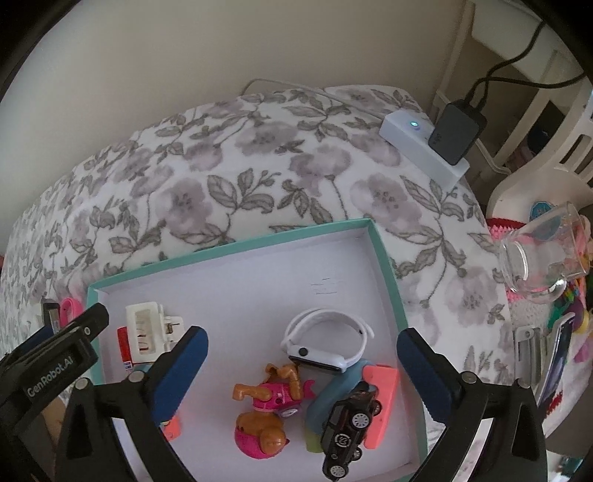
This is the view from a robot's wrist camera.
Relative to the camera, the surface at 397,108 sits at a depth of 0.266 m.
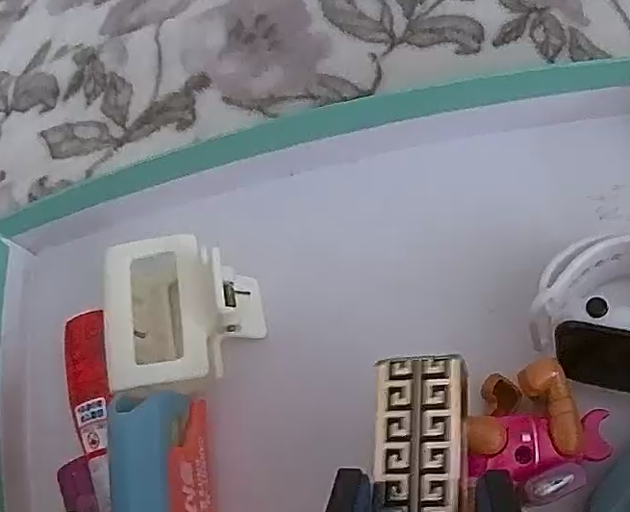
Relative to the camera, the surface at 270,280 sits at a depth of 0.206 m.
